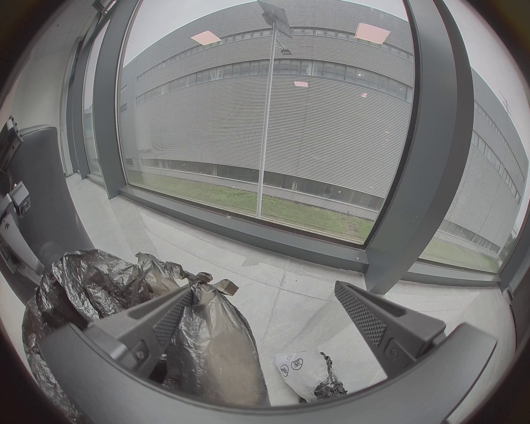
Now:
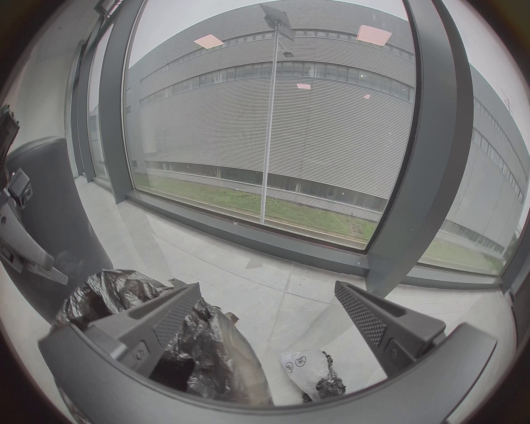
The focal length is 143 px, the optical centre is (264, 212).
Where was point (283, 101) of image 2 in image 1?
[280, 99]
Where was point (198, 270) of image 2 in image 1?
[189, 265]
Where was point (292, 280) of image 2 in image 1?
[287, 275]
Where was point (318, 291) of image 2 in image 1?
[316, 288]
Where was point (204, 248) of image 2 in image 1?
[198, 246]
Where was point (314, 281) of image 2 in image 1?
[310, 279]
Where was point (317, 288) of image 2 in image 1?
[314, 284]
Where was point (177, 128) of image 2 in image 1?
[174, 125]
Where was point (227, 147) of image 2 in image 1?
[223, 144]
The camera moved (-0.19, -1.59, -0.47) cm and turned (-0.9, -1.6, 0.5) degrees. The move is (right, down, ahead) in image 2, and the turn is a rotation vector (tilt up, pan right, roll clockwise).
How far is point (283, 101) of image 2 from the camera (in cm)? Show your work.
Match in image 1: (280, 99)
Lens distortion: too large to triangulate
Estimated depth ≈ 34.2 cm
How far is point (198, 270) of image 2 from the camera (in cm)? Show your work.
Match in image 1: (189, 265)
Lens distortion: too large to triangulate
Estimated depth ≈ 41.3 cm
